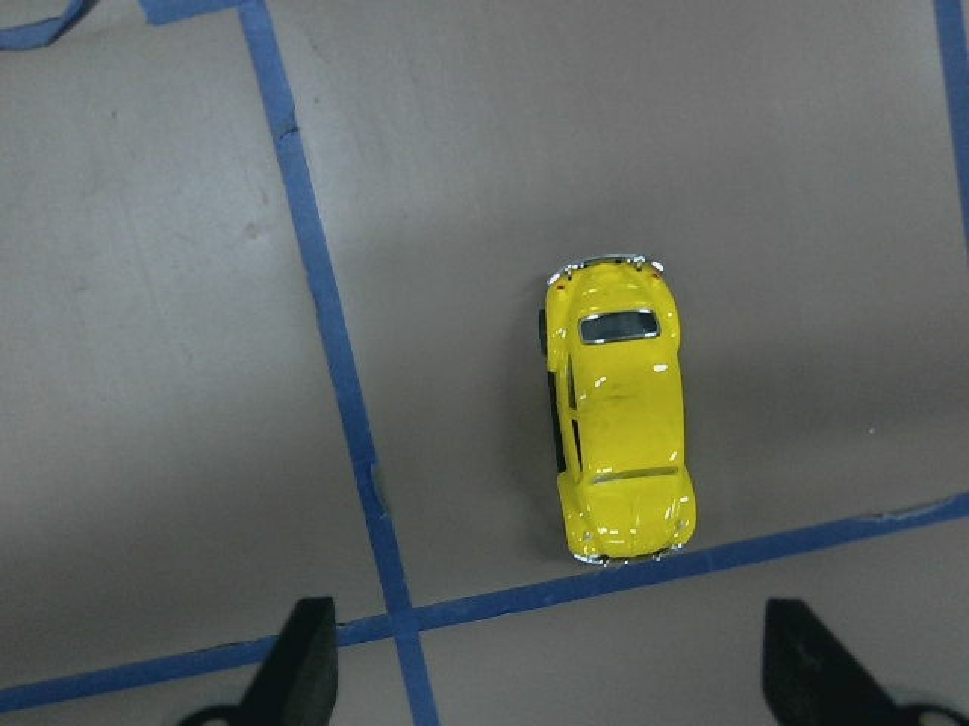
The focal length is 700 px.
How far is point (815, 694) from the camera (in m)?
0.121
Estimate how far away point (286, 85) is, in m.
0.251
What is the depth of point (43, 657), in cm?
28.0
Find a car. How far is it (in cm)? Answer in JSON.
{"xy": [610, 316], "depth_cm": 23.4}
